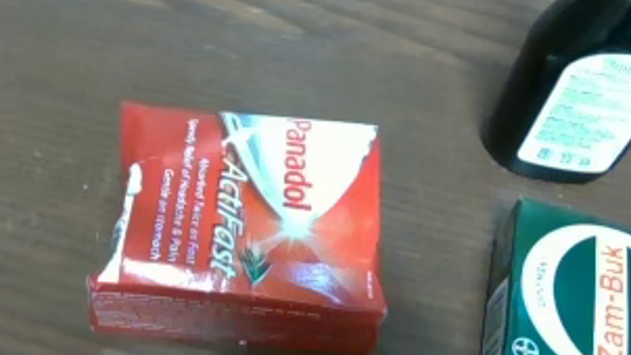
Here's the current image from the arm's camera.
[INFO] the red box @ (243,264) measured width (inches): 3.0
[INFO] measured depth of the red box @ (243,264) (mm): 192
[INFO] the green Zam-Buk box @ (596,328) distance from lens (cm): 19.8
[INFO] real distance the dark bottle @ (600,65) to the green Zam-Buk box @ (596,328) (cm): 8.2
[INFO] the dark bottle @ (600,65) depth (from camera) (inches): 8.4
